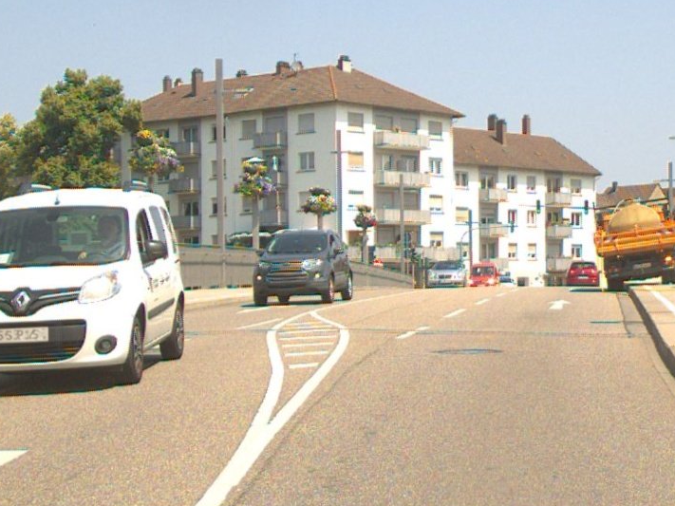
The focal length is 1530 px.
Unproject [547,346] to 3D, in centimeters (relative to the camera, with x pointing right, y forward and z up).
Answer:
(245, 1780, -104)

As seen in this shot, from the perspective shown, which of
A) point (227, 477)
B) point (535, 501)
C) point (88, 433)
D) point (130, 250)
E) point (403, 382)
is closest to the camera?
point (535, 501)

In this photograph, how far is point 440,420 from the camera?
36.6ft

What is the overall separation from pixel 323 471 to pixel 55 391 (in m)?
5.38

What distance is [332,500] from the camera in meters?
8.13

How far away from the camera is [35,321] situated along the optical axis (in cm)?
1392

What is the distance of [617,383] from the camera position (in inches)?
542

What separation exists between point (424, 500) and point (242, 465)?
1375 mm

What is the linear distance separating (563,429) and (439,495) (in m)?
2.70

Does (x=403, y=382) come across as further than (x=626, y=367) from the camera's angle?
No

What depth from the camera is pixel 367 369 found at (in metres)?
15.0

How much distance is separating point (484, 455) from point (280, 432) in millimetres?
1561

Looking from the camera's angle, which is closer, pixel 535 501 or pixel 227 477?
pixel 535 501

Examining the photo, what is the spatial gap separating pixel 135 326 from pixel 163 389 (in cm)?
108

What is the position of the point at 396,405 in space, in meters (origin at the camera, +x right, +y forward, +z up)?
(0.46, 12.07, -1.14)

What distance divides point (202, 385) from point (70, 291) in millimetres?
1540

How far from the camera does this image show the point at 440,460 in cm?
946

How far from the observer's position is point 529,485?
8.46 metres

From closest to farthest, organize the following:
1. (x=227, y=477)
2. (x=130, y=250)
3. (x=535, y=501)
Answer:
(x=535, y=501), (x=227, y=477), (x=130, y=250)

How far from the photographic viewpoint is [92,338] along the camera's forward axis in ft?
46.2

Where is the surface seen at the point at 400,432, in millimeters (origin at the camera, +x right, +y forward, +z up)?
(433, 10508, -1166)

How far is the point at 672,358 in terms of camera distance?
15991 millimetres
